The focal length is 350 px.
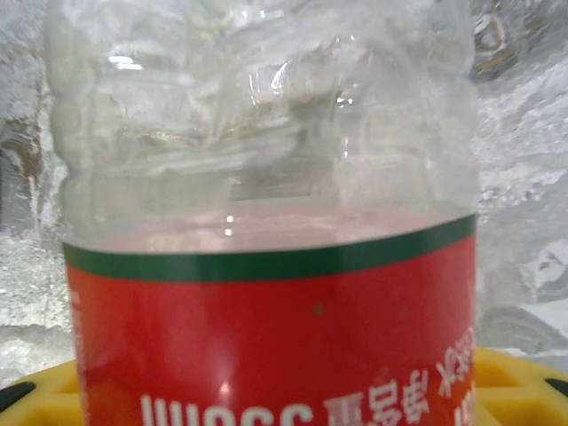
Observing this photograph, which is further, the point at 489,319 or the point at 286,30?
the point at 286,30

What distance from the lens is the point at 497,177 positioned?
0.114m

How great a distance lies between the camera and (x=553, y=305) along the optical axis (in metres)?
0.106

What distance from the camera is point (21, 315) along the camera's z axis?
13.8cm

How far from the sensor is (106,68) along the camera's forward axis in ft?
0.491

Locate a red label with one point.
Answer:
(266, 337)

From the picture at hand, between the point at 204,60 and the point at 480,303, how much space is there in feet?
0.449

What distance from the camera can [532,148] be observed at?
0.113m

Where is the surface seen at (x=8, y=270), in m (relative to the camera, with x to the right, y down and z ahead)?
(-0.114, 0.023, 0.141)

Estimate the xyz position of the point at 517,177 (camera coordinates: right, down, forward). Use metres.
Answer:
(0.076, -0.012, 0.113)

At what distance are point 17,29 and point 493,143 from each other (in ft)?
0.675

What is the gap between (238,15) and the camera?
0.141 meters

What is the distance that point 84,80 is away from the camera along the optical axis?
0.490ft

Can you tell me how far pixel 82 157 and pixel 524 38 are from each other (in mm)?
172

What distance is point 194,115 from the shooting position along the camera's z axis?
13.8 cm

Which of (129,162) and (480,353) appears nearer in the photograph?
(480,353)

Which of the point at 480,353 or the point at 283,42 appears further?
the point at 283,42

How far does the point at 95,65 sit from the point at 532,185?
0.582 ft
